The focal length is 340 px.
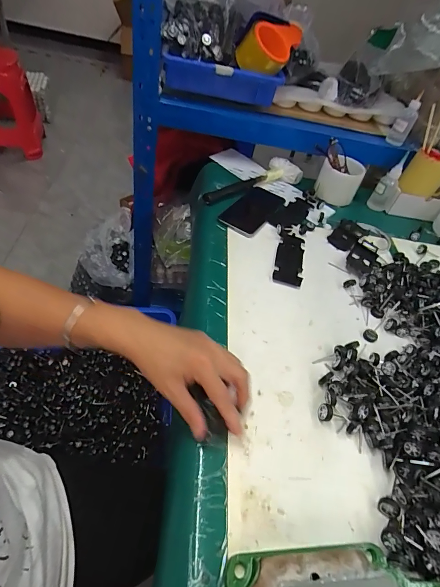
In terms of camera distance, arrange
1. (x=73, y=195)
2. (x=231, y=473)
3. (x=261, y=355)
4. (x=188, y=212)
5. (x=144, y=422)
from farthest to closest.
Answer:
(x=73, y=195) > (x=144, y=422) > (x=188, y=212) > (x=261, y=355) > (x=231, y=473)

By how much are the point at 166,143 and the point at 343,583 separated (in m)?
0.958

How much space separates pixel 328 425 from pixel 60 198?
188.1 cm

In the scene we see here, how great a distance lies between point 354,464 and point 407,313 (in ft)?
0.859

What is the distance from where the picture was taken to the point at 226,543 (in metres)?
0.307

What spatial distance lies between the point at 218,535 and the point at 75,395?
75.4 cm

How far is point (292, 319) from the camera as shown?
0.499 m

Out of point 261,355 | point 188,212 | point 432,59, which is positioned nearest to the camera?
point 261,355

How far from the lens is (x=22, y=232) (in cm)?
169.1

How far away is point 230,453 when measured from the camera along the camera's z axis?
35.7 centimetres

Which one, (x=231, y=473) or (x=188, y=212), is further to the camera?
(x=188, y=212)

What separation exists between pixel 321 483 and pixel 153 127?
715mm

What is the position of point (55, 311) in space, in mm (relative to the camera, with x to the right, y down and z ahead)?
(-177, 20, 369)

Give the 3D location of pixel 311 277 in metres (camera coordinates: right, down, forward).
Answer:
(0.153, -0.027, 0.572)

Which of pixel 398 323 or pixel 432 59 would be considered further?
pixel 432 59

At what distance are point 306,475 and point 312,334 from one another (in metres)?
0.190

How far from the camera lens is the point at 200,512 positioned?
1.047ft

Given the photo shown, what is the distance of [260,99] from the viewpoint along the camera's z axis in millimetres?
724

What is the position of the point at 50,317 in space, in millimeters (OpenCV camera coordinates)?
(-182, 26, 369)

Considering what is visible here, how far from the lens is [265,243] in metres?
0.607

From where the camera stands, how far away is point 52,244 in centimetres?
168.2

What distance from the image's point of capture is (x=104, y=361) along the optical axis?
3.569 feet

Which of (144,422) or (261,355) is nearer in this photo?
(261,355)
